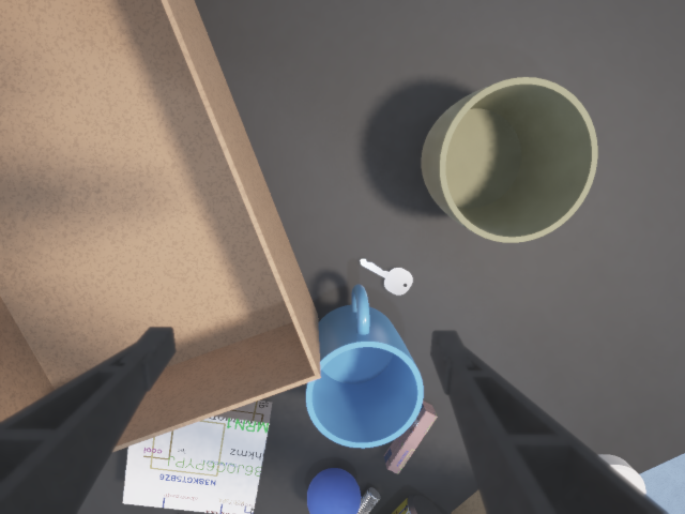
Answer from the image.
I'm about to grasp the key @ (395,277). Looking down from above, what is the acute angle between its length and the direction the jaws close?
30 degrees
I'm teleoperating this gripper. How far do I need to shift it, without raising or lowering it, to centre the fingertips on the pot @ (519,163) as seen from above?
15.9 centimetres
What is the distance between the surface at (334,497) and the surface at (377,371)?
12.6 centimetres
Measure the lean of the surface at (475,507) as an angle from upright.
0 degrees
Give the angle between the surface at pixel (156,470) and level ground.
0 degrees
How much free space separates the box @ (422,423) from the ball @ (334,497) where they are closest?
3.4 centimetres
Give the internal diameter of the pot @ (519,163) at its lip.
10.7 centimetres
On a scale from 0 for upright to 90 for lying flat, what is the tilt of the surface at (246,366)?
0 degrees
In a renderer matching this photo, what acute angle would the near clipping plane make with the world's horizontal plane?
14 degrees
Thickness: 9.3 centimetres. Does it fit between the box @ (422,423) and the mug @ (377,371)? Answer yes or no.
No
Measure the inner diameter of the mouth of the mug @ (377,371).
8.5 centimetres
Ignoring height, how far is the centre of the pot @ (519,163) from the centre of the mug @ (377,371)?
21.2 centimetres
